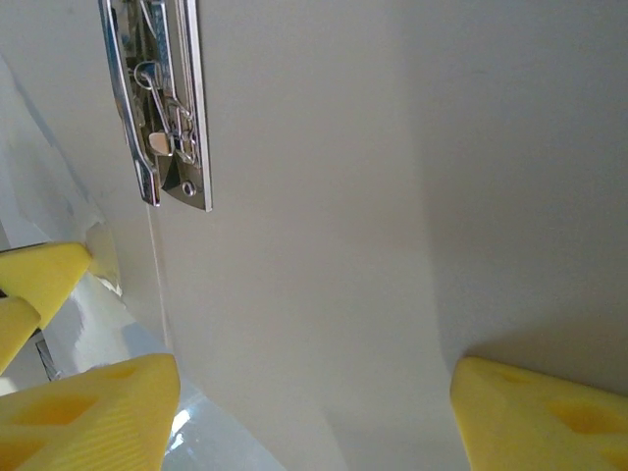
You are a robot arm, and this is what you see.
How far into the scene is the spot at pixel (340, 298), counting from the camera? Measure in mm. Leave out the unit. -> 105
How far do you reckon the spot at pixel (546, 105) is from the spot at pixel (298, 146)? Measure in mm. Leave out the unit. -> 54
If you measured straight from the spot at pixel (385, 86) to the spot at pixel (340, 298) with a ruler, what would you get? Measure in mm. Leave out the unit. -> 55
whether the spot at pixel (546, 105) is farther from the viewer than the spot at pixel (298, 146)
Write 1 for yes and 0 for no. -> 0
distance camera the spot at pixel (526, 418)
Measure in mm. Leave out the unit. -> 64
